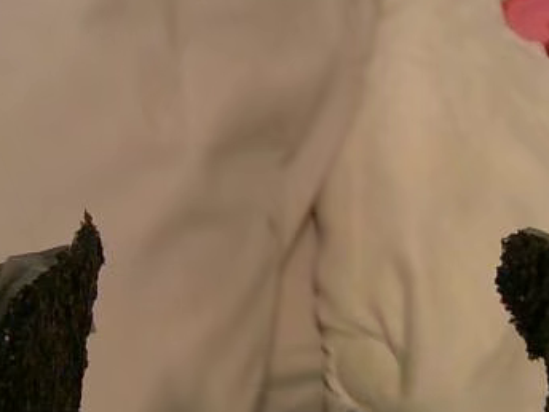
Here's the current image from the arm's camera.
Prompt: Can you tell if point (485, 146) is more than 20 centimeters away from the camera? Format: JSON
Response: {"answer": true}

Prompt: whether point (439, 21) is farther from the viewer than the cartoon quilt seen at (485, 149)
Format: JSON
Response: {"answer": true}

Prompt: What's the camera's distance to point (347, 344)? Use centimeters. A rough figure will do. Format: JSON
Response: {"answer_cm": 28}

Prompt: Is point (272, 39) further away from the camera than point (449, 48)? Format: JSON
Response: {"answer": false}

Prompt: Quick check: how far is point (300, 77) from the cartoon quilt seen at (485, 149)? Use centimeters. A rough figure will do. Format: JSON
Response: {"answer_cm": 9}

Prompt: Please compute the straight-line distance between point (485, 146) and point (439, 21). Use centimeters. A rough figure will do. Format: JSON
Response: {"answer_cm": 9}

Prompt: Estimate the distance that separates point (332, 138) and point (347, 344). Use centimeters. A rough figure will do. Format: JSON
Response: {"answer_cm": 10}

